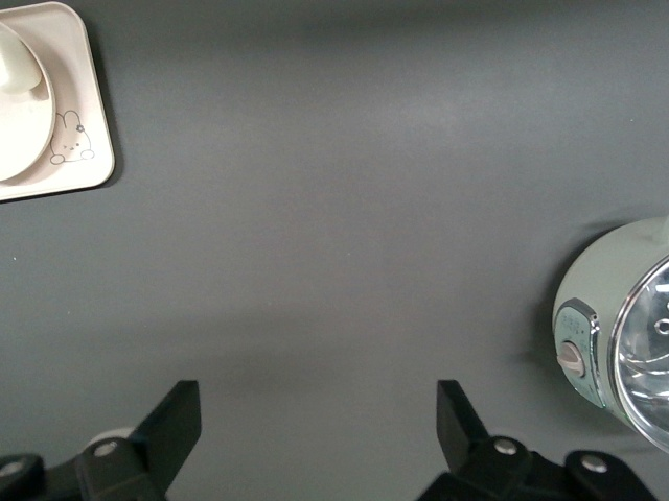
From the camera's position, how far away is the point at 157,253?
53.4cm

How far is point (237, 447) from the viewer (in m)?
0.57

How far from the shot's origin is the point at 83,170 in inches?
20.51

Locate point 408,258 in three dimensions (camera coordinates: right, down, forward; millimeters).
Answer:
(90, 8, 517)

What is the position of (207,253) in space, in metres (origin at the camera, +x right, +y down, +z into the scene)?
(-0.171, 0.002, 0.530)

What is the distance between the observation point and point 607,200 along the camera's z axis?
493mm

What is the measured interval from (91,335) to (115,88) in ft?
1.09

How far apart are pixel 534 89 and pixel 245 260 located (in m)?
0.41

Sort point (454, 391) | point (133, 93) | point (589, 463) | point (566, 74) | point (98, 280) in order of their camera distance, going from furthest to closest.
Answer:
point (98, 280) > point (133, 93) > point (566, 74) > point (454, 391) > point (589, 463)

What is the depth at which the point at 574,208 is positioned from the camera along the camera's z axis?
49.6cm

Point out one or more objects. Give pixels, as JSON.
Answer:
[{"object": "shiny glass lid", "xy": [621, 326]}]

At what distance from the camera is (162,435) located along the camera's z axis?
0.397 feet

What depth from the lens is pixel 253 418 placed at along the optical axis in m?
0.56

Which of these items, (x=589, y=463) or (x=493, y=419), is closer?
(x=589, y=463)

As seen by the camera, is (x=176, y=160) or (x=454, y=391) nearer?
(x=454, y=391)

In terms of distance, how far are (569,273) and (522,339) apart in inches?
4.18

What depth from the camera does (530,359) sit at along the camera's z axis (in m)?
0.53

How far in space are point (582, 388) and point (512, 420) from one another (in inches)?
5.14
